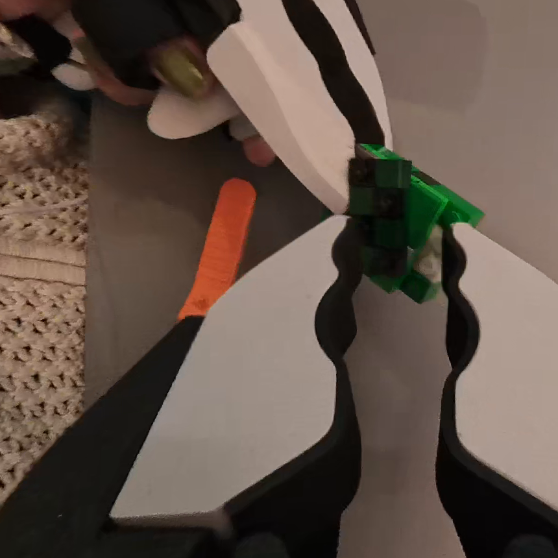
**Please determine whether point (273, 497) is closer to the camera than point (206, 368). Answer yes or no.**
Yes

**What depth does the camera see point (275, 85) at?**
13.6 cm

**Of point (98, 350) and point (23, 29), which has the smaller depth?**
Point (23, 29)

**From where this photo was taken, how far away is point (538, 163)?**
20.5 cm

**What distance separates point (23, 29) from point (206, 368)?**
18.6 cm

**Give me the depth of point (40, 504).**
7.3 cm

